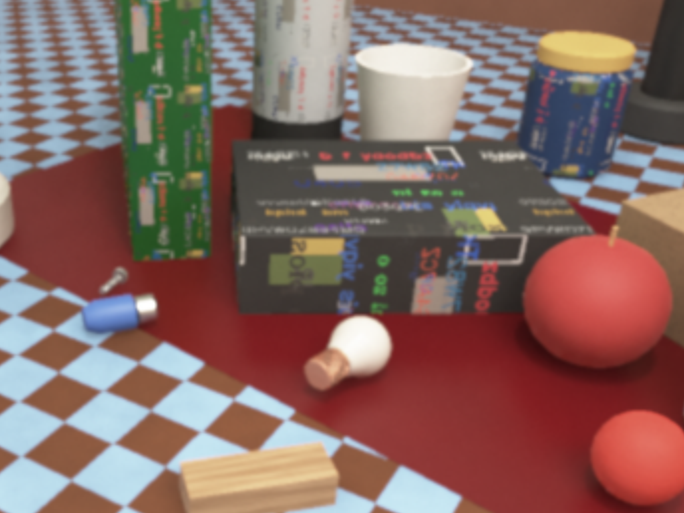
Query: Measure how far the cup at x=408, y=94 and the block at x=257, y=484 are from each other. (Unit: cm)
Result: Somewhere around 36.5 cm.
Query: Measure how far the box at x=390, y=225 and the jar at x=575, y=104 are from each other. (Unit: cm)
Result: Somewhere around 25.9 cm.
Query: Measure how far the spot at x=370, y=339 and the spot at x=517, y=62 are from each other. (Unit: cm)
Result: Somewhere around 67.3 cm.
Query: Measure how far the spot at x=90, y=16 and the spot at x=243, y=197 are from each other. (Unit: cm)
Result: Somewhere around 73.7 cm.
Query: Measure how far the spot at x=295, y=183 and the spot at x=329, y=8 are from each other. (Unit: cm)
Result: Somewhere around 17.5 cm.
